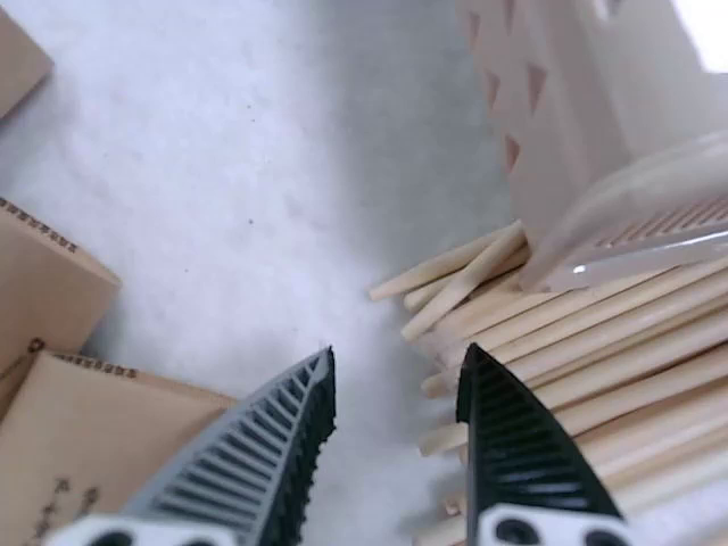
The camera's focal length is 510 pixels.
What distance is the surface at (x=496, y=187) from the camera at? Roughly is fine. Roughly 171 mm from the viewpoint.
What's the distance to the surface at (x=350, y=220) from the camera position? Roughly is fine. Around 176 mm.
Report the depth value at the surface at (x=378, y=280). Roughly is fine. 172 mm from the camera.
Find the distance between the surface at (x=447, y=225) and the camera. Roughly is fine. 172 mm.
